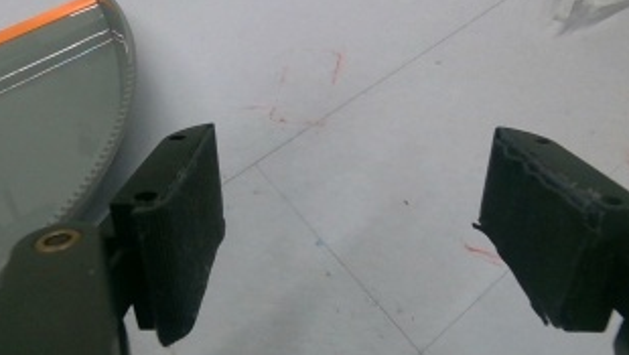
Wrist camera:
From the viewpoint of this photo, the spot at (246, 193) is 17.1 cm away.
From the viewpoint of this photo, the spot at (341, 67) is 20.2 cm away.
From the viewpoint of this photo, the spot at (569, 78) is 19.1 cm away.
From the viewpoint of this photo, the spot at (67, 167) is 18.0 cm away.
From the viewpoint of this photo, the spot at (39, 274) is 7.0 cm away.
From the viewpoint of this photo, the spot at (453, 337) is 13.9 cm away.
